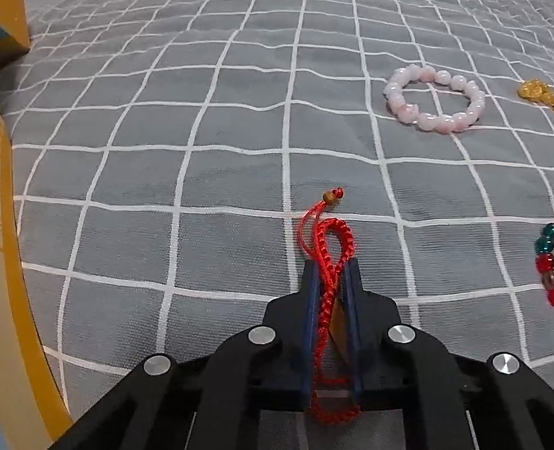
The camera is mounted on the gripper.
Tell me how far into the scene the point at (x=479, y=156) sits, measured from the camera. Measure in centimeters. 16.2
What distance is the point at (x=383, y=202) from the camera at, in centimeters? 14.9
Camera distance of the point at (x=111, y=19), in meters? 0.281
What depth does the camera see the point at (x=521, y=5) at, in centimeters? 35.8
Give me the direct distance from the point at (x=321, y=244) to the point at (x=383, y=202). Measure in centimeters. 4.0
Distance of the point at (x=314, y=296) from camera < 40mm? no
